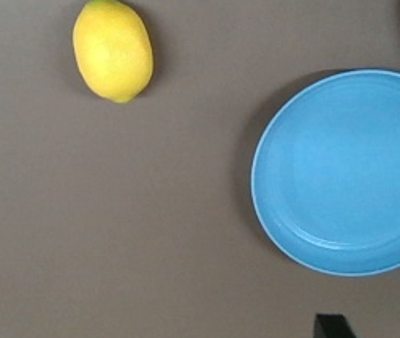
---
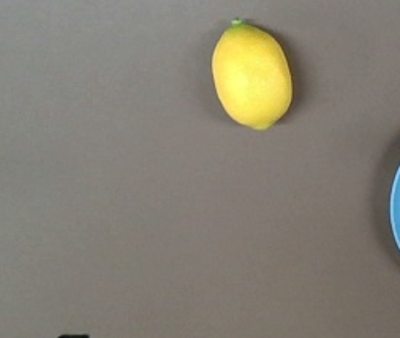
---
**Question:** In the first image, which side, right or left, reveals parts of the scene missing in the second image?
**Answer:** right

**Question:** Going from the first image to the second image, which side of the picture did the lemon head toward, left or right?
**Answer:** right

